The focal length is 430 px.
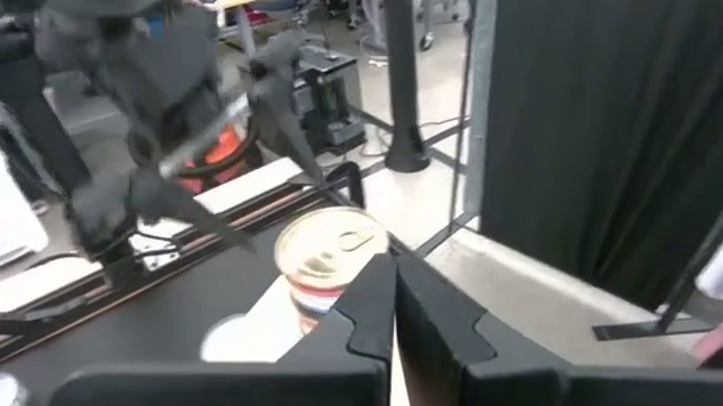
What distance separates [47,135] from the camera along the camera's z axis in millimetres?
516

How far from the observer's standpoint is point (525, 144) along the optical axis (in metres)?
1.463

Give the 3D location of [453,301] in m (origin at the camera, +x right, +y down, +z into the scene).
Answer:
(0.016, 0.018, 0.078)

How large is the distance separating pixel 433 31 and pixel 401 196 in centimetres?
254.2

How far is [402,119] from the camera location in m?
2.230

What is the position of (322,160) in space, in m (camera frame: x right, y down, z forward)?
(-0.226, -0.249, 2.500)

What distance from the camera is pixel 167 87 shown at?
0.253 metres

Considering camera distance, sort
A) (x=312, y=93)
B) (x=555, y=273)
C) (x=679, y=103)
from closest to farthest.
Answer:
(x=679, y=103), (x=555, y=273), (x=312, y=93)

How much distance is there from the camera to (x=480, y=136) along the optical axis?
1.585m

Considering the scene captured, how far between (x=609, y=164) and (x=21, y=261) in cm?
263.9

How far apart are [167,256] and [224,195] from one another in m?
0.190

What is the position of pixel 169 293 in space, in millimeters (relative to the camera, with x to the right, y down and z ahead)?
(-305, 144, 679)

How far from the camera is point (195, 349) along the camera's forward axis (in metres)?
0.590

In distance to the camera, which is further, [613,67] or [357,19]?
[357,19]

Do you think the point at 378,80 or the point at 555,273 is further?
the point at 378,80

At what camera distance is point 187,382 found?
0.113 ft

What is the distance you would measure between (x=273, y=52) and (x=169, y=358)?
470mm

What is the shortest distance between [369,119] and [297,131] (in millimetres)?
2564

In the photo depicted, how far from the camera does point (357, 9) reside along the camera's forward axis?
13.950ft

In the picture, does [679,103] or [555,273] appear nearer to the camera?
[679,103]

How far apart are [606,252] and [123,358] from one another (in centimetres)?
145.2

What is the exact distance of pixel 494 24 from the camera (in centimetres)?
132.9

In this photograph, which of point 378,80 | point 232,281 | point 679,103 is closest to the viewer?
point 232,281
